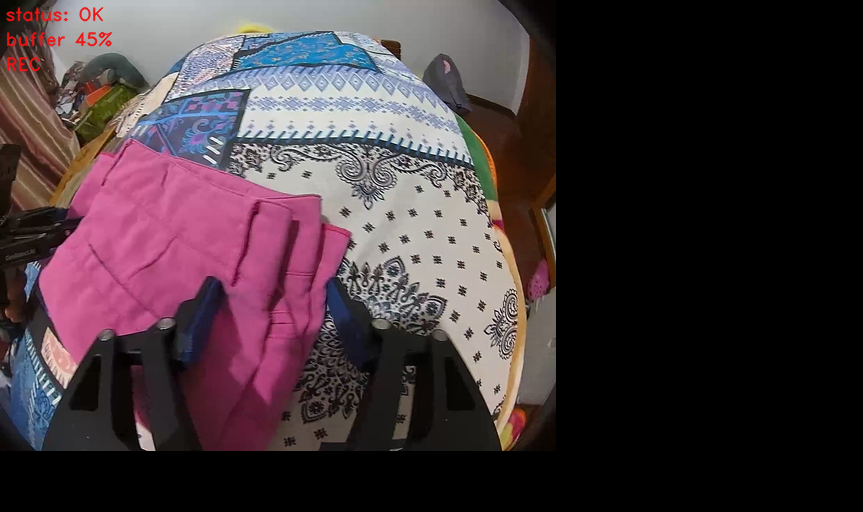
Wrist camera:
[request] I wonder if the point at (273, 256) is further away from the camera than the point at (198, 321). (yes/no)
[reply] yes
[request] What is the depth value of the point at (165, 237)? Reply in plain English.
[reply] The point at (165, 237) has a depth from the camera of 5 inches.
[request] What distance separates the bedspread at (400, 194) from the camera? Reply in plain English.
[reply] The picture puts the bedspread at (400, 194) at a depth of 5 inches.
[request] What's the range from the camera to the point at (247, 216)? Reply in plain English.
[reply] The scene depth at the point at (247, 216) is 5 inches.
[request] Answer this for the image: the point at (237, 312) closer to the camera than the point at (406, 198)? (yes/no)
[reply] yes
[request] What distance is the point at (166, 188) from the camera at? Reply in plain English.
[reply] The point at (166, 188) is at a depth of 6 inches.
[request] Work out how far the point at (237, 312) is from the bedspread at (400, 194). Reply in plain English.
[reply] distance from the point at (237, 312) to the bedspread at (400, 194) is roughly 5 inches
